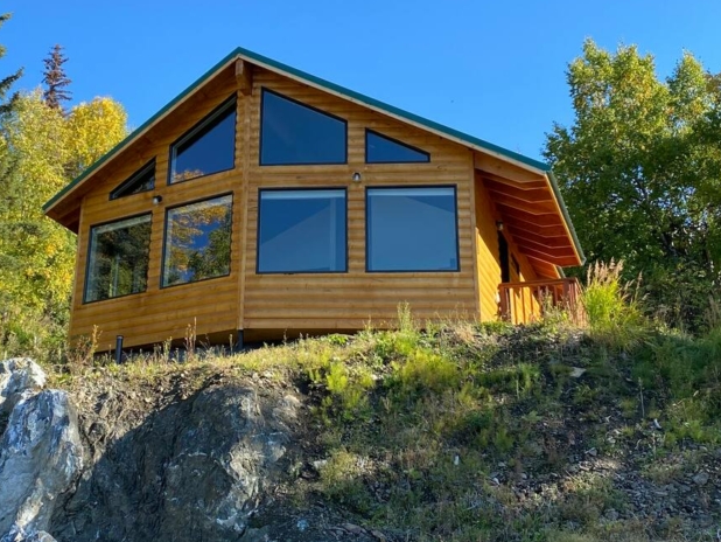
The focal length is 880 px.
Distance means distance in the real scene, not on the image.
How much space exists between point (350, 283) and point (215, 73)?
4.51 meters

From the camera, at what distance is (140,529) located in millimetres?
8945

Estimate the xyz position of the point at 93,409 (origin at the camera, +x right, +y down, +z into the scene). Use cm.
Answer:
(-316, 164, 1039)

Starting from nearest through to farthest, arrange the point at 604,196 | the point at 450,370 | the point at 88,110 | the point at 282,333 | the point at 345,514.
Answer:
the point at 345,514, the point at 450,370, the point at 282,333, the point at 604,196, the point at 88,110

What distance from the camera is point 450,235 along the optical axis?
1397 cm

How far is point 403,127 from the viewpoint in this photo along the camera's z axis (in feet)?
47.6

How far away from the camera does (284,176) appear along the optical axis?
14379mm

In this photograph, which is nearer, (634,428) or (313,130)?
(634,428)

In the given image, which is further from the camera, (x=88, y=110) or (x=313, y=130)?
(x=88, y=110)

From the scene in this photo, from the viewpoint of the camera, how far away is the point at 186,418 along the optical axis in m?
9.91

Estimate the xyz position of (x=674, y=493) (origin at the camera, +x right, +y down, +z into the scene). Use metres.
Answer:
(2.80, 1.98, 8.47)

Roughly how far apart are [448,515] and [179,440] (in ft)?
10.0

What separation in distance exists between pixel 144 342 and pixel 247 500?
6.57m

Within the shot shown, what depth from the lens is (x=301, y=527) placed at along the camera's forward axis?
26.9ft

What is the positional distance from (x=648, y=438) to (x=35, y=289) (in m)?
18.9

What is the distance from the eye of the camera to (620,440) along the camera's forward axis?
372 inches

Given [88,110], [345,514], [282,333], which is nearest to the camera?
[345,514]

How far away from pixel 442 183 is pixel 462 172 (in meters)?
0.36

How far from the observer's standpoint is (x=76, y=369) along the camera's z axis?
38.0 feet

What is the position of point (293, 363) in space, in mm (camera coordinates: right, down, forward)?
(-846, 1152, 11138)

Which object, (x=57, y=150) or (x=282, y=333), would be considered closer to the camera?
(x=282, y=333)

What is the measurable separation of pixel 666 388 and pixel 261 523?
488cm

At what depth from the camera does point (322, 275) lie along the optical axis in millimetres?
13865
